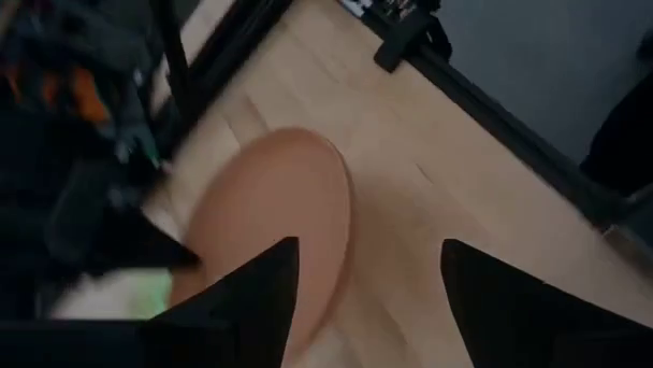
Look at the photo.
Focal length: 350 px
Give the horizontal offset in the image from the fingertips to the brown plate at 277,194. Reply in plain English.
I need to move sideways to line up with the brown plate at 277,194, and the move is 2.5in to the left.
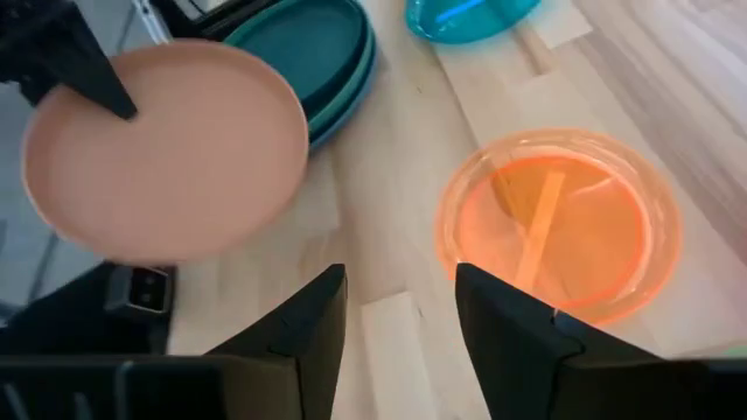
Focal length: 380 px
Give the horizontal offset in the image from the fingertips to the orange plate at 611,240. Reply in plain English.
I need to move sideways to line up with the orange plate at 611,240, and the move is 6.0in to the right.
